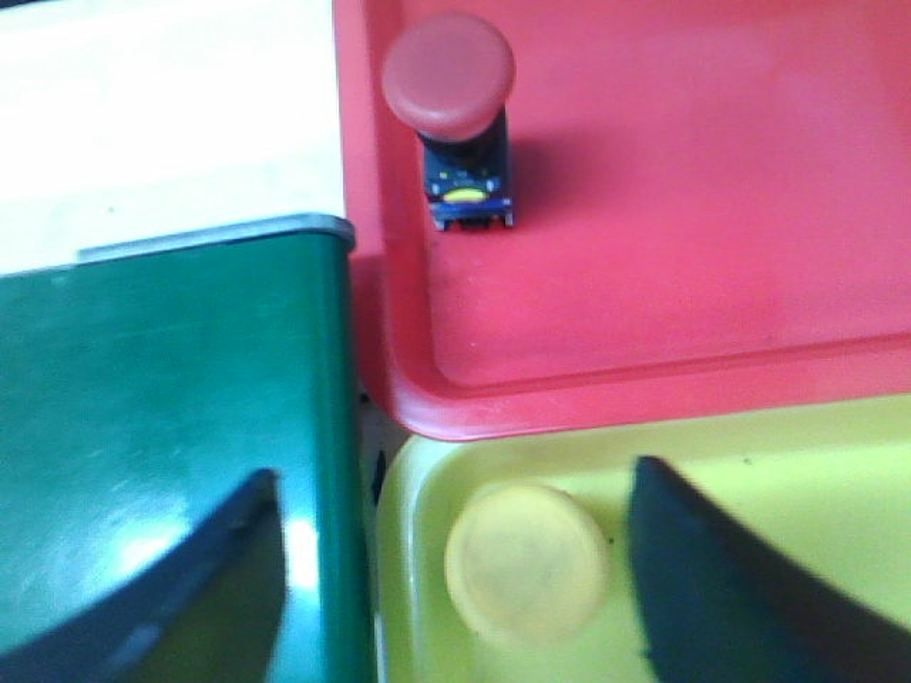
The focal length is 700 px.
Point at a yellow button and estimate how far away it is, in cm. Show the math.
Pixel: (525, 562)
Opposite edges: (444, 566), (608, 566)
Size in pixels = 608 − 444 = 164 px
Physical size ≈ 3.8 cm
Depth = focal length × physical size / size in pixels = 700 × 3.8 / 164 = 16.2 cm
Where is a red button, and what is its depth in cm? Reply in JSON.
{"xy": [451, 78], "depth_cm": 20.3}
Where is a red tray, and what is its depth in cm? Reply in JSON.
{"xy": [683, 285], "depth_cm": 25.6}
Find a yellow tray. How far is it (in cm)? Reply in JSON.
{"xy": [797, 485], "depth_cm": 23.3}
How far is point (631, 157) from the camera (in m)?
0.274
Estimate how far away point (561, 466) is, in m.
0.237
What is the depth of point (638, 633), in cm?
22.8
